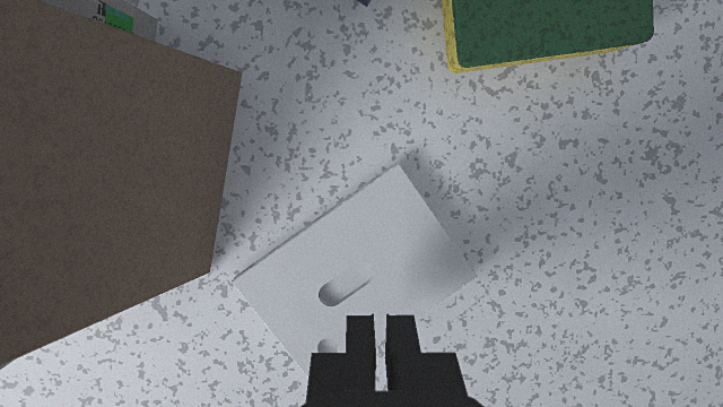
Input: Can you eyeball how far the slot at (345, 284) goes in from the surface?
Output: Approx. 4 millimeters
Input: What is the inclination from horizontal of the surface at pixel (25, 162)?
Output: Approx. 74 deg
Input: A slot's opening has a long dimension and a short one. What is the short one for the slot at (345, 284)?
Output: Approx. 11 millimeters
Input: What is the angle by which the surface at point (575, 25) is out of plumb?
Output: Approx. 90 deg
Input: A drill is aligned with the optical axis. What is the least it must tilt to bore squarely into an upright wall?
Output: Approx. 81 deg
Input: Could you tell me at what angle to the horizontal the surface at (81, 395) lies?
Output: Approx. 0 deg
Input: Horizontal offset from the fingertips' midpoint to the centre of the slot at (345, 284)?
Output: Approx. 17 millimeters
